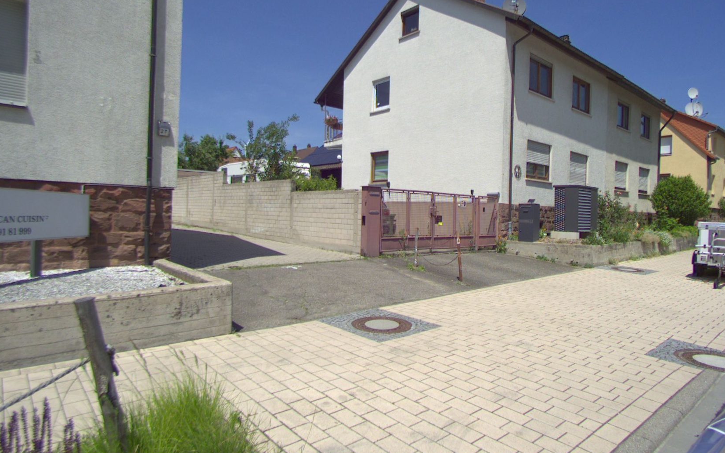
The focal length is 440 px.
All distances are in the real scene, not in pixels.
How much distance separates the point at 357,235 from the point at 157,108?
5205 mm

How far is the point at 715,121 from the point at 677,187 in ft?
49.7

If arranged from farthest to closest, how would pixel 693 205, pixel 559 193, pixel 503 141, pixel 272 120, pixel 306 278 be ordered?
pixel 693 205 → pixel 272 120 → pixel 559 193 → pixel 503 141 → pixel 306 278

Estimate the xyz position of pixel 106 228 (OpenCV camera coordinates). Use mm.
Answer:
(-3889, 24, 6704)

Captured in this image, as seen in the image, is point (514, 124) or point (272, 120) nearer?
point (514, 124)

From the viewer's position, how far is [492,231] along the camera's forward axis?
45.8ft

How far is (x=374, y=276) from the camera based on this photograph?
27.9 ft

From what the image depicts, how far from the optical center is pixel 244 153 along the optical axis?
16054 mm

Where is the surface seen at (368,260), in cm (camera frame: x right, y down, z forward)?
(14, 73, 977)

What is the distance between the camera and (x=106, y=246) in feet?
22.0

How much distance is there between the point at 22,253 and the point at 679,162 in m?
38.5

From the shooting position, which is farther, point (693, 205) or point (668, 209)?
point (693, 205)

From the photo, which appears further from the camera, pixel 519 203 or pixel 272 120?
pixel 272 120

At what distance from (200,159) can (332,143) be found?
15.7 m

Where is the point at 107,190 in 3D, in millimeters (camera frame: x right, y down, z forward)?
(-3851, -525, 6645)

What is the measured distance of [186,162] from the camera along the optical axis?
35.8 m

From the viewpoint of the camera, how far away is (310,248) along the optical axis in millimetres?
11651

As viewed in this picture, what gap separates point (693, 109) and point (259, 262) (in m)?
38.3

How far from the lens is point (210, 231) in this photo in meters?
16.8

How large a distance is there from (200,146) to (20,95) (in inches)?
1123

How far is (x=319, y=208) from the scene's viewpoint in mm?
11888

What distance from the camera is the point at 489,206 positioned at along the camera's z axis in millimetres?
14013

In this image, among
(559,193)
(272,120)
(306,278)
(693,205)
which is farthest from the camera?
(693,205)
